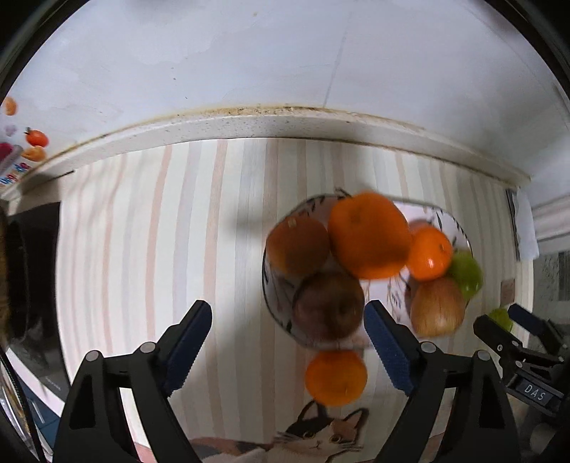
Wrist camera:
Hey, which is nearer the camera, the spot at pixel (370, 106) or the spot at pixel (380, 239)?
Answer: spot at pixel (380, 239)
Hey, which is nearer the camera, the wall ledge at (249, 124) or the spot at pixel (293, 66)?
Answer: spot at pixel (293, 66)
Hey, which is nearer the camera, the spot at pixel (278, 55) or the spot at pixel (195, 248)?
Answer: spot at pixel (278, 55)
